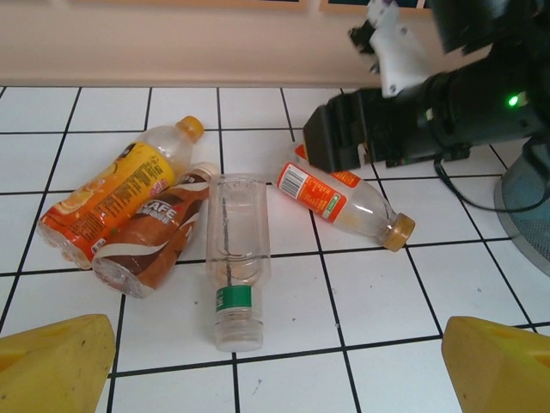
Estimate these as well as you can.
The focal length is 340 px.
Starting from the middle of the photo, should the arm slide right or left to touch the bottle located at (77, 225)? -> left
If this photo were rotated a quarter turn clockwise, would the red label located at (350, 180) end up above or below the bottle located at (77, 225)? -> below
